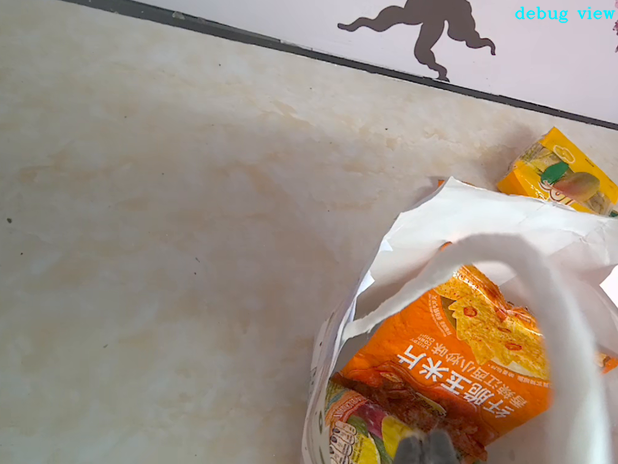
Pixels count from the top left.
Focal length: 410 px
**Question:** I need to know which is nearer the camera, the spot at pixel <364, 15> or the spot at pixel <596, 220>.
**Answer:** the spot at pixel <596, 220>

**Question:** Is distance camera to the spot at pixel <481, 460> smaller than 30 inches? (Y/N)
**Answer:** Y

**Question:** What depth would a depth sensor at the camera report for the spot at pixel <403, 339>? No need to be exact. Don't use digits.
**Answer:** ten inches

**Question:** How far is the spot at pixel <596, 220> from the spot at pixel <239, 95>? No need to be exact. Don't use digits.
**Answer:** sixteen inches

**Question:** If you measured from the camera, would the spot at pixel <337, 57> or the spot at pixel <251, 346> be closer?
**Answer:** the spot at pixel <251, 346>

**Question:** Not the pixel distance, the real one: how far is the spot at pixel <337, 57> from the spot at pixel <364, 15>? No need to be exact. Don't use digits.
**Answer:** three inches

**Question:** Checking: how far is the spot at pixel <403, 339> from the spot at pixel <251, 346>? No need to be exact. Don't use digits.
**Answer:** seven inches

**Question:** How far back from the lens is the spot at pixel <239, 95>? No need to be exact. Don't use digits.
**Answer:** twenty inches

